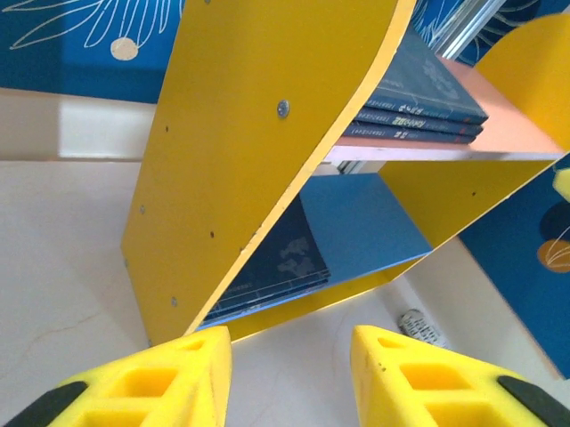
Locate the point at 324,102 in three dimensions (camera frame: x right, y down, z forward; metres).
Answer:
(0.020, -0.057, 0.181)

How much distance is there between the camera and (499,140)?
0.36 m

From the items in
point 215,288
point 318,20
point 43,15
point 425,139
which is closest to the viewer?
point 318,20

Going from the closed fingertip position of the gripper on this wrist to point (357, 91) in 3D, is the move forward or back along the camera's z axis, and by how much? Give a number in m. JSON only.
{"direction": "forward", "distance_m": 0.072}

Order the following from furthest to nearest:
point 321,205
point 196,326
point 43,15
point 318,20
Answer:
point 321,205
point 43,15
point 196,326
point 318,20

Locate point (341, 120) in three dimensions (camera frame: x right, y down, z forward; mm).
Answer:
(29, -47, 178)

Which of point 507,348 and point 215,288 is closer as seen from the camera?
point 215,288

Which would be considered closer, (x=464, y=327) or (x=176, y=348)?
(x=176, y=348)

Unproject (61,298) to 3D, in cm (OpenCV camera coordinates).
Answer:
(-29.4, 11.2, 45.6)

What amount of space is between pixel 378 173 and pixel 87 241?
0.56m

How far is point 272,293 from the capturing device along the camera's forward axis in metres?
0.41

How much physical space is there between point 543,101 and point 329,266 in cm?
39.8

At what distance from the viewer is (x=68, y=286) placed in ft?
1.53

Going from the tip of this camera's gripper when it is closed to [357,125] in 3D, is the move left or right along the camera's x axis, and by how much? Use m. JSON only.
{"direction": "right", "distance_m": 0.041}

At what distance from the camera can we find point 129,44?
1.598ft

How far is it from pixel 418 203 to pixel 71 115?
62.5cm

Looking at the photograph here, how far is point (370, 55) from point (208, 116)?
156mm

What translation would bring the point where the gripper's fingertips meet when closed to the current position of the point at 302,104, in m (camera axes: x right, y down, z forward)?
(0.008, -0.095, 0.100)

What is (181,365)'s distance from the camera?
0.230 feet

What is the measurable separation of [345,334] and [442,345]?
0.679 ft

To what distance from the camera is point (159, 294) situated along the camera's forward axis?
414 millimetres

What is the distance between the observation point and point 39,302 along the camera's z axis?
441 mm

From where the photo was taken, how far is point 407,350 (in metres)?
0.07

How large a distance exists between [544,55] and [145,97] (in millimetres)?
608

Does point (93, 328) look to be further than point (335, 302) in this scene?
No

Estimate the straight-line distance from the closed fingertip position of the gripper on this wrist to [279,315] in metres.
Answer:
0.51

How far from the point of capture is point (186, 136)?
31.3cm
